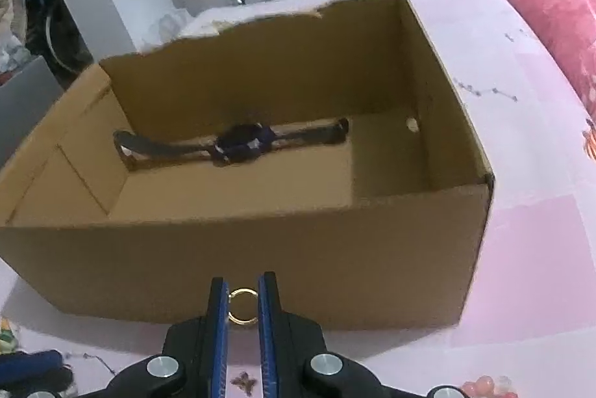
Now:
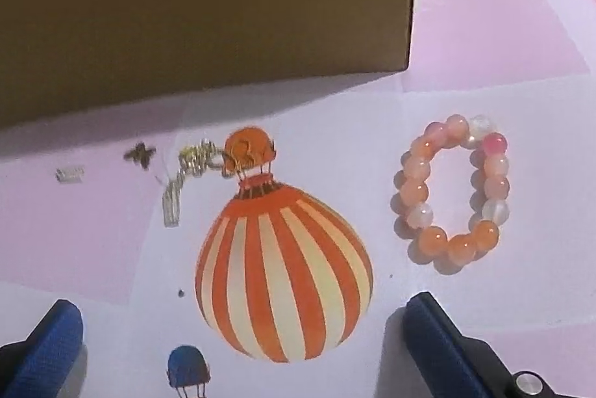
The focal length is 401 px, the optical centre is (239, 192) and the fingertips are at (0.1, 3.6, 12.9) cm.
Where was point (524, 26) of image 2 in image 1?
[562, 272]
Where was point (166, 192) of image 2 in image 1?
out of view
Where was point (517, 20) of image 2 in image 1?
[557, 265]
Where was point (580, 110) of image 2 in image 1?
[586, 361]
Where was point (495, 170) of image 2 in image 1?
out of view
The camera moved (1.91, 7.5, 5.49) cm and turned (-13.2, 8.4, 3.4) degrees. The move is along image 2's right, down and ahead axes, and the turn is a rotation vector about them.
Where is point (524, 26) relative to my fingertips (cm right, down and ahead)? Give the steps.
Match in image 1: (562, 272)
Lens distortion: too large to triangulate
Depth ~ 15.1 cm
Right of the camera ~ 14.4 cm
Down from the camera ~ -8.3 cm
Offset = (right, down, depth) - fingertips = (14.4, -8.3, 15.1) - (0.1, 3.6, 12.9) = (14.3, -11.9, 2.2) cm
Between the fingers? no
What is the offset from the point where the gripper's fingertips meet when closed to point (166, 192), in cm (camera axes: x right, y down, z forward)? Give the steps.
Match in image 1: out of view, so can't triangulate
Depth ~ 16.1 cm
Right of the camera = (x - centre x) * depth / focal length = (166 - 239) * 16.1 / 401 = -2.9 cm
Down from the camera = (y - centre y) * depth / focal length = (192 - 192) * 16.1 / 401 = 0.0 cm
Offset = (right, down, depth) - fingertips = (-2.9, 0.0, 16.1) - (0.1, 3.6, 12.9) = (-3.0, -3.6, 3.2) cm
Between the fingers? no
